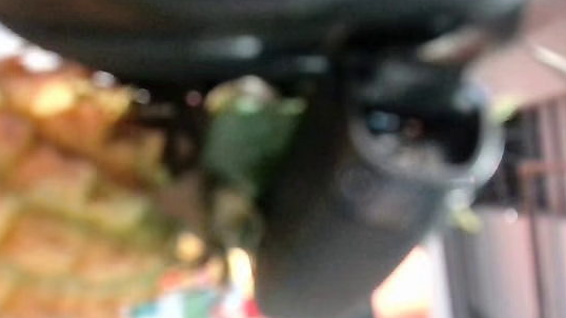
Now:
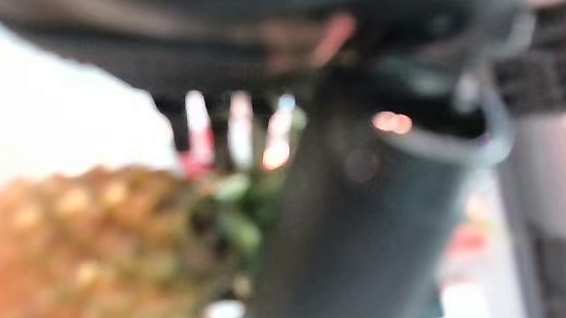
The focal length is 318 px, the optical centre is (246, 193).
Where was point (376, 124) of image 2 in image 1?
moved
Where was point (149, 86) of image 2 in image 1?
on the gripper
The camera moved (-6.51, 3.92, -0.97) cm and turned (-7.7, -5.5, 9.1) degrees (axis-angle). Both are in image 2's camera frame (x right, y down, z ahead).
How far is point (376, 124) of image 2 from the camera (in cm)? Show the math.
Same point in image 1: it moved, so can't triangulate
Estimated depth ~ 4.9 cm
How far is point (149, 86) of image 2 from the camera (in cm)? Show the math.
Same point in image 1: it moves with the camera, so can't triangulate
Estimated depth ~ 6.7 cm
